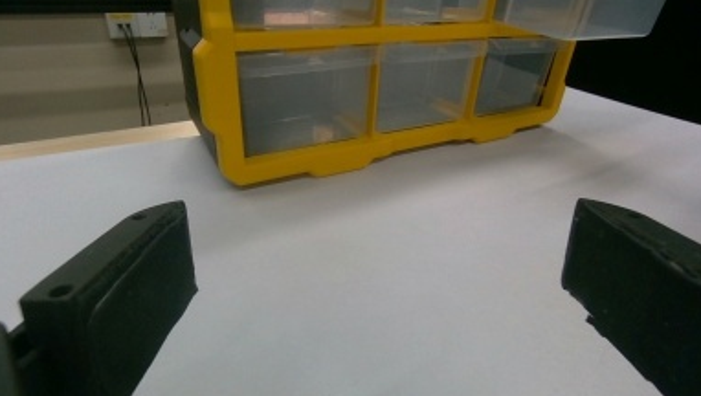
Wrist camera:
(1) Find the depth of the point at (x=162, y=158). A rough figure will do.
Solution: About 36 cm
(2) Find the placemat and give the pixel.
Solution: I can't spot any placemat.
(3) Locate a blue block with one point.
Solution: The camera can't see the blue block from here.
(4) Which of these two is further from the camera: the cabinet at pixel (x=334, y=145), the point at (x=439, y=279)?
Solution: The cabinet at pixel (x=334, y=145)
